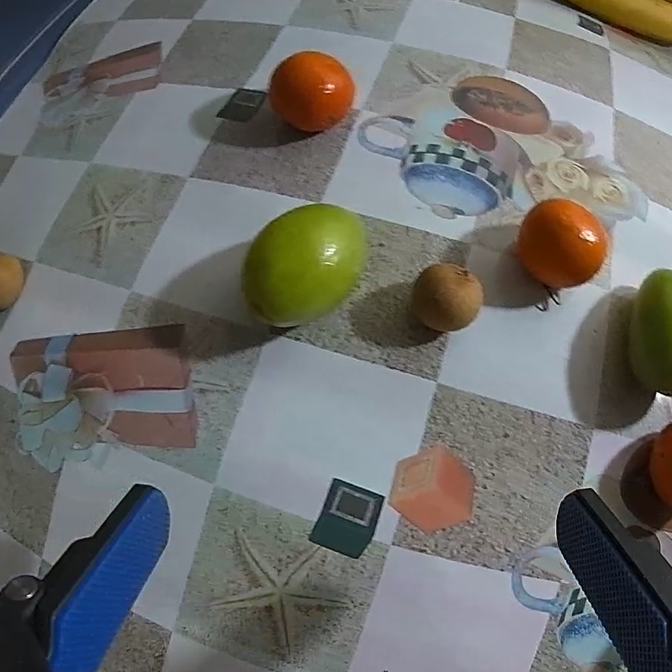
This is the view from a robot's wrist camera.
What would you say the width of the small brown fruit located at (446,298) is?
roughly 2.5 cm
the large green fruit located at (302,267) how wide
roughly 4.8 cm
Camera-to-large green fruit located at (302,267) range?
roughly 14.8 cm
